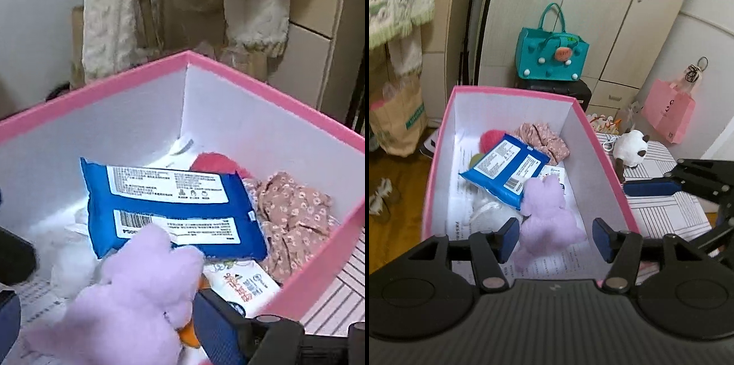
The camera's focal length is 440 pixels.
Q1. how far is the blue wipes packet located at (x=172, y=210) from the purple plush toy located at (x=131, y=318) in real life
A rough figure will do.
A1. 0.09 meters or so.

Q2. Is it the case that the pink floral cloth located at (x=292, y=222) is closer to the camera than pixel (x=40, y=43)? Return a boolean.
A2. true

Q3. distance from camera to the pink box located at (x=346, y=228)? A rough figure will do.
A3. It's about 0.25 meters away.

Q4. If I'm looking through this camera, how far away is pixel (x=127, y=317)? A rough figure will do.
A4. About 0.25 meters.

Q5. Using depth, how far is pixel (x=158, y=66) from the pink box located at (x=346, y=228)? A rough figure will do.
A5. Roughly 0.20 meters.

